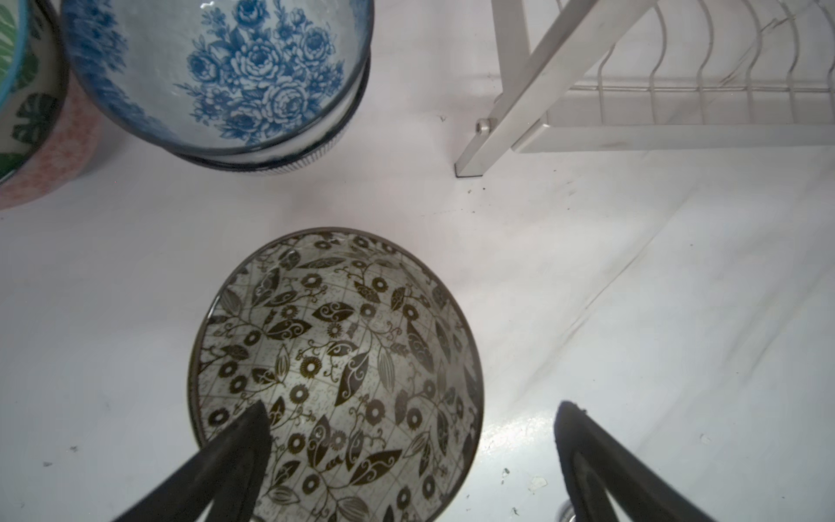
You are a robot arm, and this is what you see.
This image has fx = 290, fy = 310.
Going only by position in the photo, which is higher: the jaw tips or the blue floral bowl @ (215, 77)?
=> The blue floral bowl @ (215, 77) is higher in the photo.
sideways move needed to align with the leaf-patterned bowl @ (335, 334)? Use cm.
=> From here, 4.2 cm left.
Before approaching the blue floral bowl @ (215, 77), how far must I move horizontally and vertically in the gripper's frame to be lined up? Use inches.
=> Shift 4.1 in left and 3.8 in up.
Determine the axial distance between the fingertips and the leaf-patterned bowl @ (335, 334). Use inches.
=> 2.4 in.
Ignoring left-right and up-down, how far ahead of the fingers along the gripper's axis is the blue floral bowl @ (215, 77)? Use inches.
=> About 4.5 in, forward only.
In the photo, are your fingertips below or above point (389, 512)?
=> In the photo, the fingertips are above point (389, 512).
